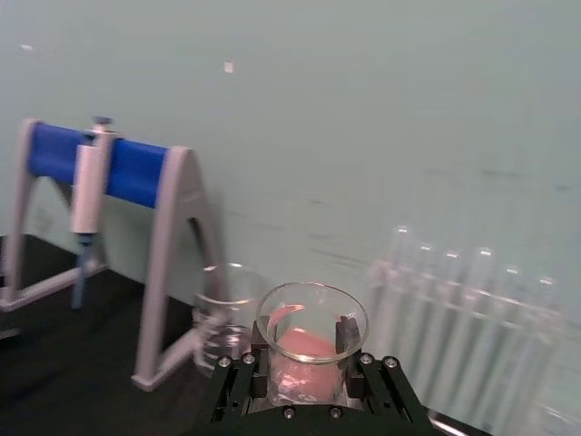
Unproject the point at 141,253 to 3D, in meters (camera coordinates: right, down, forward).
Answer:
(-0.250, 0.061, 0.607)

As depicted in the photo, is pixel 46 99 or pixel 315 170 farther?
pixel 46 99

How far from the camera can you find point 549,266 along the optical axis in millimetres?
321

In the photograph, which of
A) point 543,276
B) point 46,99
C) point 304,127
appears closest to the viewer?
point 543,276

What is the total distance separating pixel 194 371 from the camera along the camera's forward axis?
44.2cm

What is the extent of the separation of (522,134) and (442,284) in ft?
0.51

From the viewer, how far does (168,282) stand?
1.312 ft

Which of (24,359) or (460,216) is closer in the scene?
(460,216)

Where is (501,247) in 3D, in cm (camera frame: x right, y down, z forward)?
(20.1, 2.8, 33.5)

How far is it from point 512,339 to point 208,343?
0.32m

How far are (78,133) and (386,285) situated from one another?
0.42 m

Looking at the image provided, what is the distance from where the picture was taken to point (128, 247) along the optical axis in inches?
24.35

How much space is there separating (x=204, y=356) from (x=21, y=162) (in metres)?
0.37

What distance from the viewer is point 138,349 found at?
0.47 metres

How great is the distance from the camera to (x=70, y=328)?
49.8 cm

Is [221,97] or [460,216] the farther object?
[221,97]

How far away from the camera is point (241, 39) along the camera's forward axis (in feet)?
1.33

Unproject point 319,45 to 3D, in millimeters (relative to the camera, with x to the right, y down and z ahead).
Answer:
(32, -177, 366)

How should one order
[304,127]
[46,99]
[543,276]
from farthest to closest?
[46,99]
[304,127]
[543,276]

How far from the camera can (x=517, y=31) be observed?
0.28m

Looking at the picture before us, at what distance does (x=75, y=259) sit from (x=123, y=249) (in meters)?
0.13

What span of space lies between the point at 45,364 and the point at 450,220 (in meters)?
0.50

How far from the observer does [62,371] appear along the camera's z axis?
0.43 m
